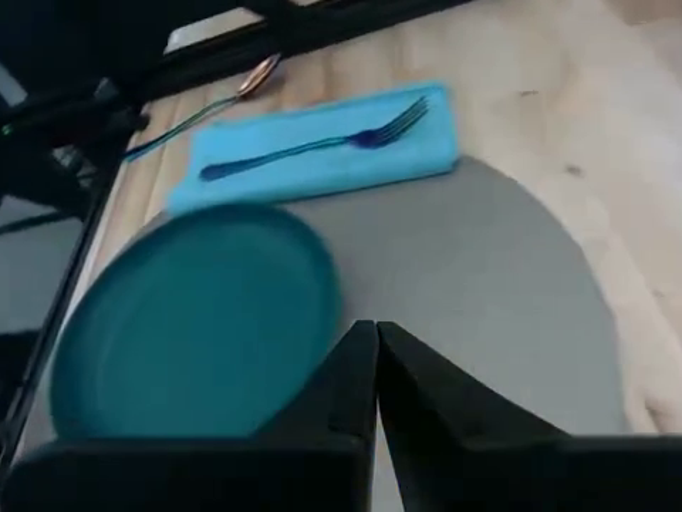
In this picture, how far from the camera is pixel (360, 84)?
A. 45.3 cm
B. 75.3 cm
A.
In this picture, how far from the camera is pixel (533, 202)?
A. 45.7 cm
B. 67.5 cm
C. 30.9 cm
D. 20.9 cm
C.
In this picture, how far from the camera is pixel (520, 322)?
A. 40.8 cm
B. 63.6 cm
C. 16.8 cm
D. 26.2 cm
D.
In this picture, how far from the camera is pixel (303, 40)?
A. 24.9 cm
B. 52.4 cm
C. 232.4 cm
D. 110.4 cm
B.
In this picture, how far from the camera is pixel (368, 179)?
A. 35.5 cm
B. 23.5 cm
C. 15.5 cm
A.
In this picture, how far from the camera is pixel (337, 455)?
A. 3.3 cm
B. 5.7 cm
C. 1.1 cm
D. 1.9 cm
A.
